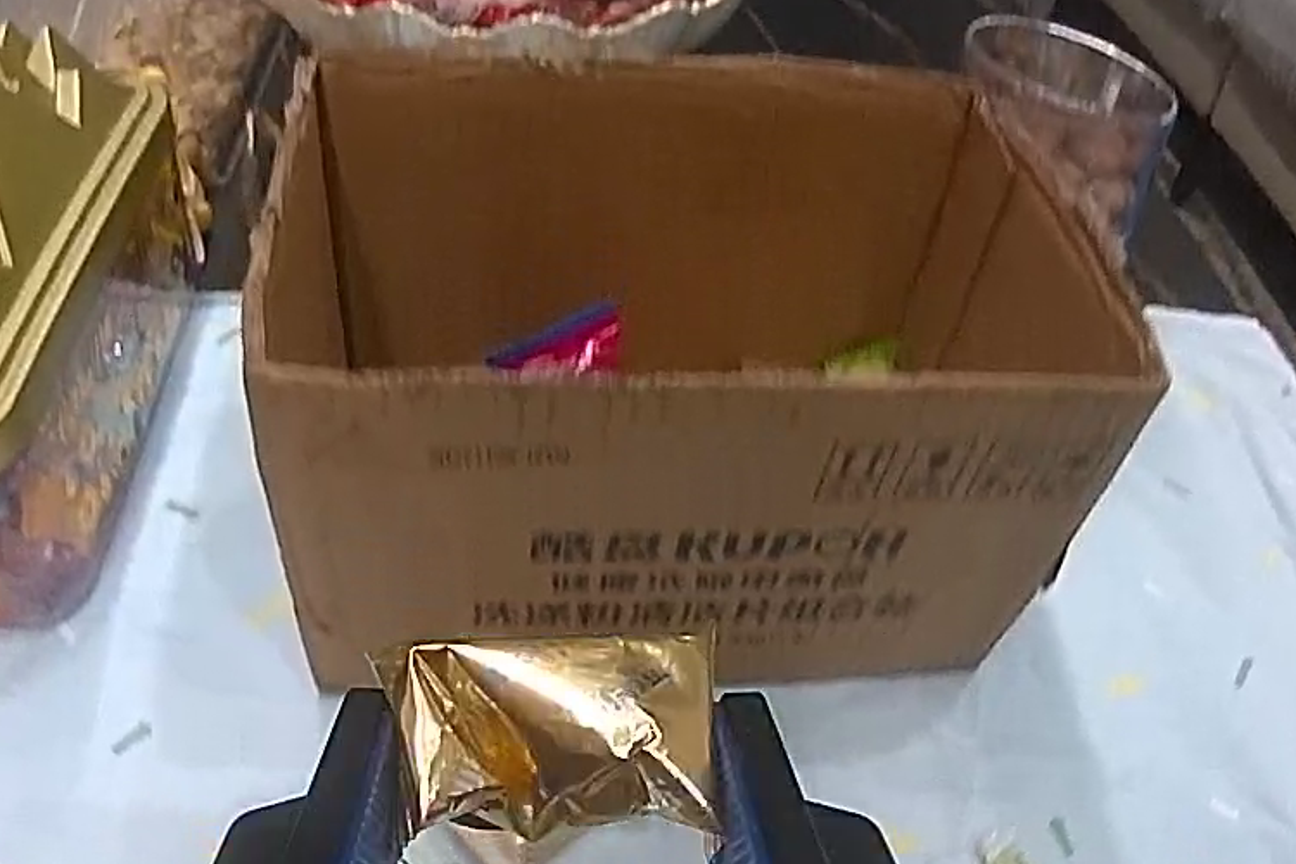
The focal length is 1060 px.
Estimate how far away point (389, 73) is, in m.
0.324
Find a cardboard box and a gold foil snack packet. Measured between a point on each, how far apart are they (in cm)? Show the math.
Cardboard box: pixel (771, 216), depth ≈ 37.4 cm
Gold foil snack packet: pixel (569, 731), depth ≈ 11.4 cm
Gap across the image ≈ 14.0 cm
Depth gap = 37.4 − 11.4 = 26.0 cm
Distance = √(gap across the image² + depth gap²) = √(14.0² + 26.0²) = 29.5 cm
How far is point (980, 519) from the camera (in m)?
0.276
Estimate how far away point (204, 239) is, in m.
0.498
